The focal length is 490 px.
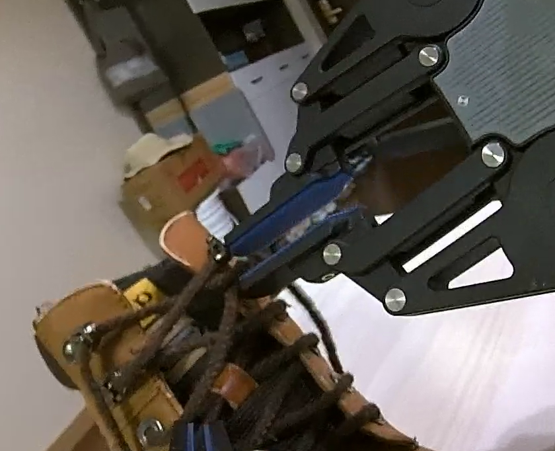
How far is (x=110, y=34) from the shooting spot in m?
2.478

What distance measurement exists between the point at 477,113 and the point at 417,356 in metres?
0.301

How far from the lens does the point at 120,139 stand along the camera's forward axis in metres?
2.368

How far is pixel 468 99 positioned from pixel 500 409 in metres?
0.265

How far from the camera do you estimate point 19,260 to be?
1.752 metres

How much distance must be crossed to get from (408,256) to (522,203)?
0.059 meters

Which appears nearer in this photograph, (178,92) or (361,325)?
(361,325)

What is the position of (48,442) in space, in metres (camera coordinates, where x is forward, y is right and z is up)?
(1.652, -0.883, -0.836)

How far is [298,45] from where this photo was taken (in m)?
3.650

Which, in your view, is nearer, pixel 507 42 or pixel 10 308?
pixel 507 42

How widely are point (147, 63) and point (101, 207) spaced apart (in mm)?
863

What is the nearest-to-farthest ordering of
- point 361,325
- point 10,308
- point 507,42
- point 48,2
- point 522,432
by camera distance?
point 507,42
point 522,432
point 361,325
point 10,308
point 48,2

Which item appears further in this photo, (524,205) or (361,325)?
(361,325)

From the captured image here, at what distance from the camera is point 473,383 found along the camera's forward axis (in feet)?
1.205

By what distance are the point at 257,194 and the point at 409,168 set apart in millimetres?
1089

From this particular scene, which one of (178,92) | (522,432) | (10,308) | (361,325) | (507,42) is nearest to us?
(507,42)

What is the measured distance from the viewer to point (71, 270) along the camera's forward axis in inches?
77.12

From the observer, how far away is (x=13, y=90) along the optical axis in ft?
6.230

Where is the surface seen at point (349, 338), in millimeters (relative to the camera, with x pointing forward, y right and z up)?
(482, 74, -110)

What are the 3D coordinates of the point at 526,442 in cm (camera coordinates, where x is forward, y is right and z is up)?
(29.7, 18.6, -14.3)

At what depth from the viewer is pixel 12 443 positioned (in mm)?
1520

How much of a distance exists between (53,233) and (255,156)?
3.982ft

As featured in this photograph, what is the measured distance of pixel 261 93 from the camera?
294.4 cm
